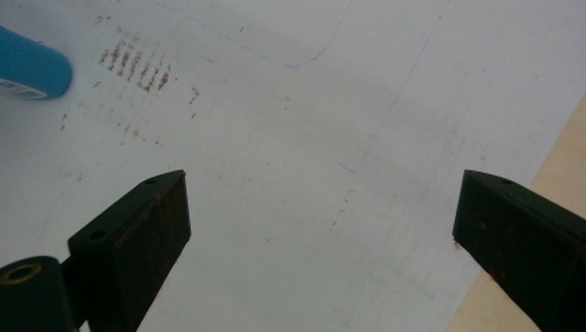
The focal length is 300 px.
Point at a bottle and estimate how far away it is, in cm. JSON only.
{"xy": [35, 67], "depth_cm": 27.7}
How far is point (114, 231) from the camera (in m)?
0.061
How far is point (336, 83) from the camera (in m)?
0.283
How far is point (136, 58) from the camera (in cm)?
30.8
